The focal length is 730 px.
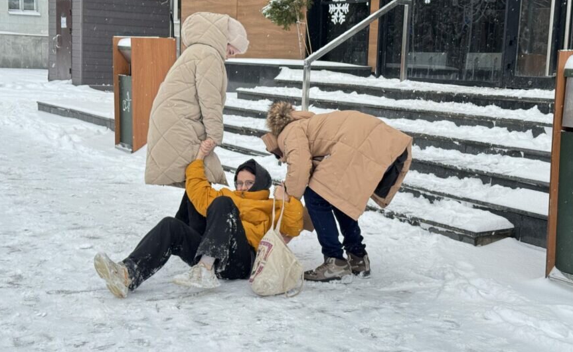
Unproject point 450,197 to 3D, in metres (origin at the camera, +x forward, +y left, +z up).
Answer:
(6.17, -1.38, -0.18)

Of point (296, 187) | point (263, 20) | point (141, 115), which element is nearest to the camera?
point (296, 187)

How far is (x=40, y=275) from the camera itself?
453cm

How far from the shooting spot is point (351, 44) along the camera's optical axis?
12534mm

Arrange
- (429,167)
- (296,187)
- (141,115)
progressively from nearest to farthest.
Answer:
1. (296,187)
2. (429,167)
3. (141,115)

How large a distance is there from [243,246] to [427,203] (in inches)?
97.3

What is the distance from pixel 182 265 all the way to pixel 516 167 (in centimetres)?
309

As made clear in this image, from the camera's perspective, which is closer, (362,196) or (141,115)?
(362,196)

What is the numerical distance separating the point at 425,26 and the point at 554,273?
6.93m

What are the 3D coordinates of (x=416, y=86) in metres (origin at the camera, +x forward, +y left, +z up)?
(9.18, -1.63, 1.13)

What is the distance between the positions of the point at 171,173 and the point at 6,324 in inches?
57.2

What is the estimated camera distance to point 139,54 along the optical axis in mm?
9215

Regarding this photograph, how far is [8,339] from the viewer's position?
3.50 metres

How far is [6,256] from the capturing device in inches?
194

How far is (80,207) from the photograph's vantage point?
6454mm

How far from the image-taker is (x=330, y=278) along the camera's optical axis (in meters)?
4.63

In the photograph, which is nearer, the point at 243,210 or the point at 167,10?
the point at 243,210

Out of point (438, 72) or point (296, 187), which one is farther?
point (438, 72)

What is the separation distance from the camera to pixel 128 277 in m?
4.08

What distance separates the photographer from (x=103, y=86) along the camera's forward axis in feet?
65.6

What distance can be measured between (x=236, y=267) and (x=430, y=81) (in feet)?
23.2

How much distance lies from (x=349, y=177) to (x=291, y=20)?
27.4ft

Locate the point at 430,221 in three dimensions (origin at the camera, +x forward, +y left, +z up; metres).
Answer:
(5.74, -1.13, -0.36)
